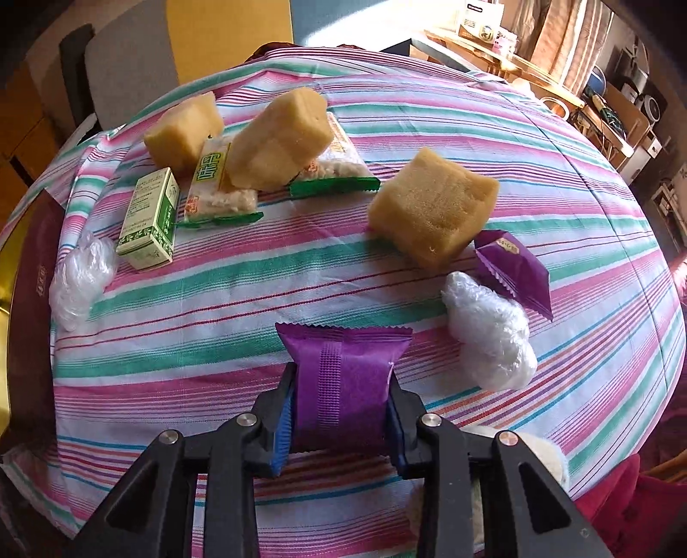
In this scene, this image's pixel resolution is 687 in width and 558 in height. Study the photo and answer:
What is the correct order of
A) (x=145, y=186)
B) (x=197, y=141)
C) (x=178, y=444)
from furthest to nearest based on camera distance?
(x=197, y=141)
(x=145, y=186)
(x=178, y=444)

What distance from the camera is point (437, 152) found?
0.202 meters

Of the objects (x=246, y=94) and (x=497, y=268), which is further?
(x=246, y=94)

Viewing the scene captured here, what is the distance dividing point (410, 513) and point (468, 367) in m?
0.079

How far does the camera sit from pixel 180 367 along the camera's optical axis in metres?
0.124

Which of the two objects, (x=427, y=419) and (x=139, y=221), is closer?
(x=427, y=419)

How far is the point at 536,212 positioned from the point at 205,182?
272mm

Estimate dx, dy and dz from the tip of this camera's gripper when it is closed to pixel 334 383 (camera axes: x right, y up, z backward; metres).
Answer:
(-0.002, 0.006, 0.037)

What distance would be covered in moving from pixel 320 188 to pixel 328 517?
0.195 m

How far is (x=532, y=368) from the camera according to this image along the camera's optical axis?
0.326 feet

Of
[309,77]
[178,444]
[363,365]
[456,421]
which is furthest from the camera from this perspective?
[309,77]

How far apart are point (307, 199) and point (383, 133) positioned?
0.377ft

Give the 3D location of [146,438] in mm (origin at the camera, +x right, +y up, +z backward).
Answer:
(-109, -78, -105)

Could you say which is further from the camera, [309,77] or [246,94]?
[309,77]

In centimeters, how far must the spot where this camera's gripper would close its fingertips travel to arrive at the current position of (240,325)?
5.9

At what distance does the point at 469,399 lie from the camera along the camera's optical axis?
120 millimetres

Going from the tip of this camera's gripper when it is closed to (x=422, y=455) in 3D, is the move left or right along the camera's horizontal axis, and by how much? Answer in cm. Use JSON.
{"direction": "right", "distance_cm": 2.4}

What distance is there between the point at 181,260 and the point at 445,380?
17.7 centimetres

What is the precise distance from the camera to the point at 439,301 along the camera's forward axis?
0.143m

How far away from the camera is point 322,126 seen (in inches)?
5.21

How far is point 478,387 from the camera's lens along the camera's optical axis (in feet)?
0.400

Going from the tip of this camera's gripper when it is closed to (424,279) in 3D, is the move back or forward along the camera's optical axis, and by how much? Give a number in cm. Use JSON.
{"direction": "forward", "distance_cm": 1.9}

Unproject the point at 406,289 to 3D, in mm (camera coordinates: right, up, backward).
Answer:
(39, 6, -146)

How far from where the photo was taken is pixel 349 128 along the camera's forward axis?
0.213 m

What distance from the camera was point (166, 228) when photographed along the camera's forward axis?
0.147 metres

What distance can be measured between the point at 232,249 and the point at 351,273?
77 mm

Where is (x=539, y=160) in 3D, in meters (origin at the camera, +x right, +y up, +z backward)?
(0.243, 0.168, -0.214)
